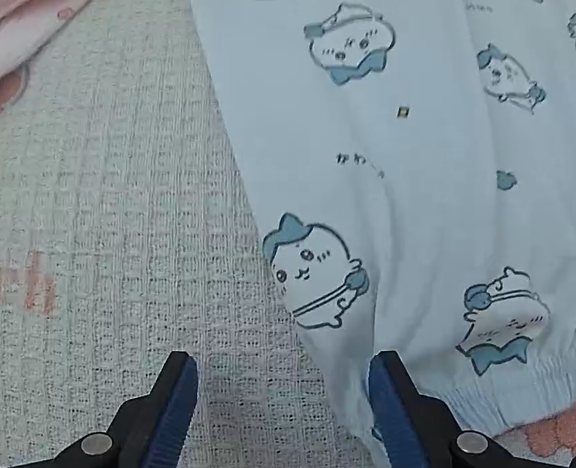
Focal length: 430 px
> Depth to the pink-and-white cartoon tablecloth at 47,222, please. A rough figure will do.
approximately 15 centimeters
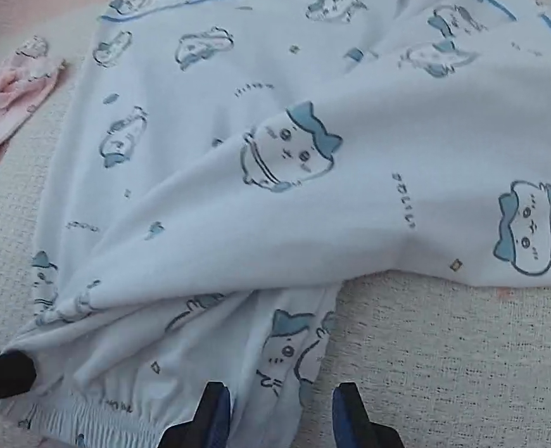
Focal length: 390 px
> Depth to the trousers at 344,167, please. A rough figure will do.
approximately 14 centimeters
